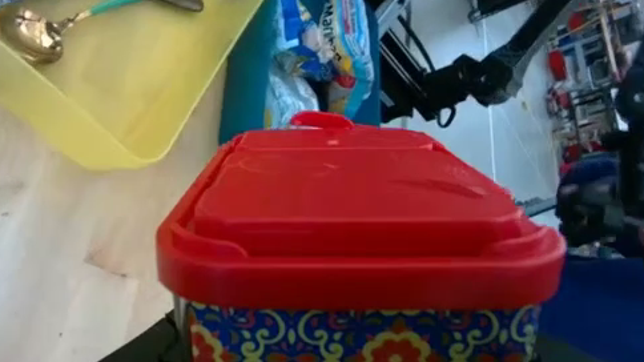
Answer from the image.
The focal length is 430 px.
1. Which is nearer in depth, the point at [32, 342] or the point at [95, 11]?
point at [32, 342]
2. The point at [27, 41] and the point at [382, 225]: which of them is farther from the lens?
point at [27, 41]
3. The point at [152, 176] and the point at [312, 350]: which of them is farther from the lens?
point at [152, 176]
4. How far away does the point at [253, 69] sit from the point where this was shot (cm)? No need to be exact. Number only.
39
5. Any idea how far the point at [382, 225] is from the point at [253, 69] (cm)? No need to be exact. Number only.
36
